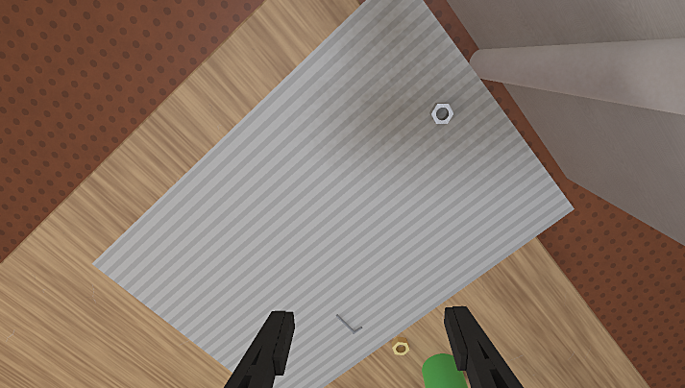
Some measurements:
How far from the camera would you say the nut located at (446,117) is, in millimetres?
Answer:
382 mm
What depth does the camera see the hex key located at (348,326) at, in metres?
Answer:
0.473 m
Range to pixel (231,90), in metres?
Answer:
0.389 m
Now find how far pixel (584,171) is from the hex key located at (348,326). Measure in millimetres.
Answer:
960 mm
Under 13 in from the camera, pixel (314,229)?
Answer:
no
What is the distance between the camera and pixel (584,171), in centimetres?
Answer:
109.2 cm
